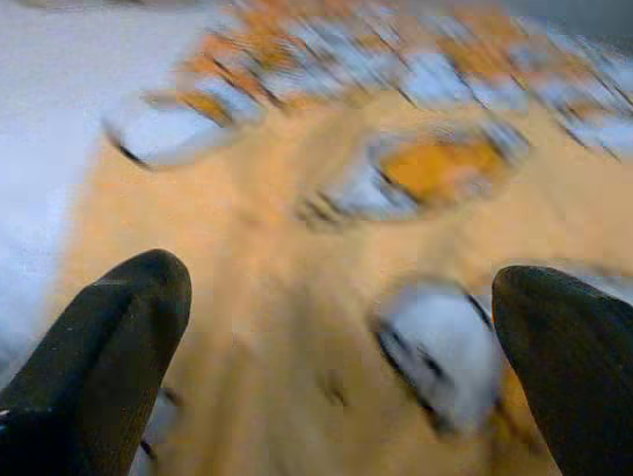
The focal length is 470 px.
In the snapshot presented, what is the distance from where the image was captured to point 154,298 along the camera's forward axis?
8.4 cm

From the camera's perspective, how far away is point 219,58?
0.628 m

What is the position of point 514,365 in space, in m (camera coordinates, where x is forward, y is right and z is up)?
(0.099, 0.041, -0.026)

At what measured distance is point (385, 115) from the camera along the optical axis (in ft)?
1.511

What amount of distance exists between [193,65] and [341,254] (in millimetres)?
421

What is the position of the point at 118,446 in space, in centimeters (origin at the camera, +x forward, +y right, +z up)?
(7.0, -3.0, -3.1)

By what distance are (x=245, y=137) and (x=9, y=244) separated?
0.663 ft

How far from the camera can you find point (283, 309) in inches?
11.29

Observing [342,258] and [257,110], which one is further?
[257,110]

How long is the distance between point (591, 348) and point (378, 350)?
21.5 centimetres

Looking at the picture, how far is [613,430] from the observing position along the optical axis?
0.068 meters

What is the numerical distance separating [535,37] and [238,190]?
680 mm

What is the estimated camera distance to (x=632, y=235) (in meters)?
0.326

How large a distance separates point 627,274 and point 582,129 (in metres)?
0.196

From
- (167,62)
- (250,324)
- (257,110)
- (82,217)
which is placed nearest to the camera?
(250,324)

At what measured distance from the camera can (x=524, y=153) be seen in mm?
405

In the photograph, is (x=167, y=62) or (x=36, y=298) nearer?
(x=36, y=298)

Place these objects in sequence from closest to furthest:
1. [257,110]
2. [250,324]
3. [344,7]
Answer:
[250,324] < [257,110] < [344,7]

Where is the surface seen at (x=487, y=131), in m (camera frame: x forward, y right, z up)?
(0.436, 0.157, 0.098)

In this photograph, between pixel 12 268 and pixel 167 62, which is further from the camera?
pixel 167 62

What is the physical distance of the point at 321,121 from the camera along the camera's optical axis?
445 millimetres

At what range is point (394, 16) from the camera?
2.795ft

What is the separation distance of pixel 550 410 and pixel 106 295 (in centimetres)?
7.8
